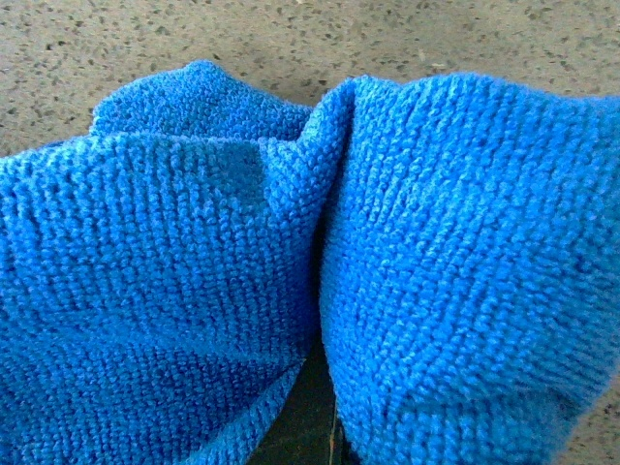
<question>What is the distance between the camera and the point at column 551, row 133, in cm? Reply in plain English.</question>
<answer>The estimated depth of the point at column 551, row 133 from the camera is 5.6 centimetres.</answer>
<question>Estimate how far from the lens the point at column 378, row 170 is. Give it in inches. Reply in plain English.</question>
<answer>The point at column 378, row 170 is at a depth of 2.4 inches.</answer>
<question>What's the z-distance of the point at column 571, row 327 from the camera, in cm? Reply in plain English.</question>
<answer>The estimated depth of the point at column 571, row 327 from the camera is 5.8 centimetres.</answer>
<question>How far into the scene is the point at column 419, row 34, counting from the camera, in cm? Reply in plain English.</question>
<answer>From the viewpoint of this photo, the point at column 419, row 34 is 14.0 centimetres away.</answer>
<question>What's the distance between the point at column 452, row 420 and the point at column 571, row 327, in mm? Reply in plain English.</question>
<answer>A straight line from the point at column 452, row 420 to the point at column 571, row 327 would be 23 millimetres long.</answer>
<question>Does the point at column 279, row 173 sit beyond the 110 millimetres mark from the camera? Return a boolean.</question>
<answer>False</answer>
